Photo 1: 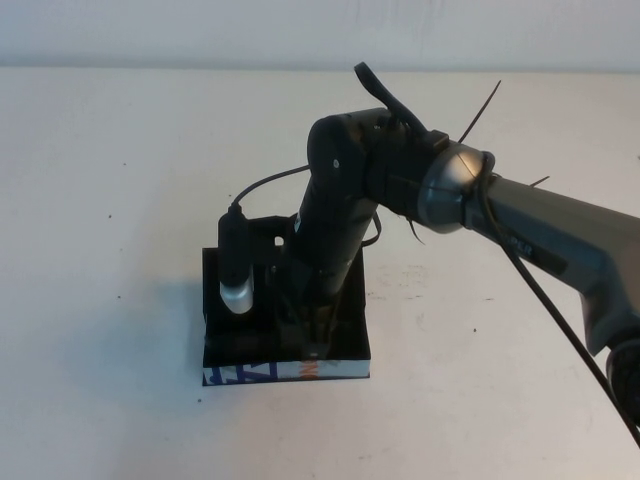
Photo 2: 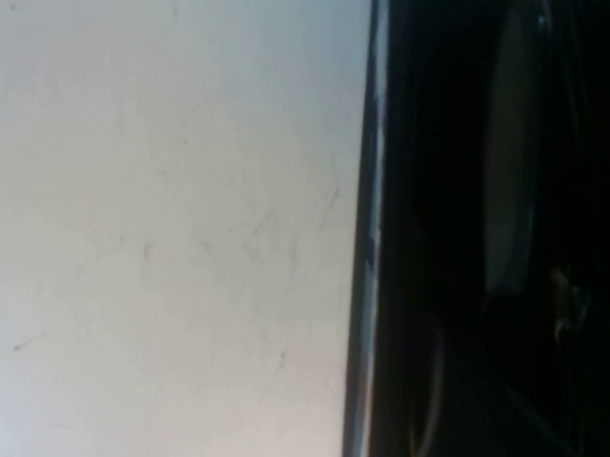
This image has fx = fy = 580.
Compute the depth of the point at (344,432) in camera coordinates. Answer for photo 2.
0.161 m.
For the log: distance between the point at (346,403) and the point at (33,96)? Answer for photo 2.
0.116 m.
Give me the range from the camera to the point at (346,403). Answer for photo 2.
0.160 m.
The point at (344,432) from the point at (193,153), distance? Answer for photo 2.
0.086 m.
